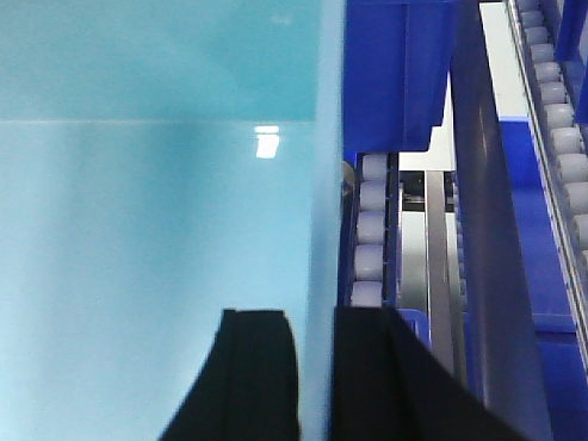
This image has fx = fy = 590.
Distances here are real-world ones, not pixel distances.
the spot at 390,153–the spot at 277,123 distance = 29 cm
the spot at 390,153 z distance from camera = 52 cm
depth order the spot at 277,123 vs the spot at 549,16 - farther = the spot at 549,16
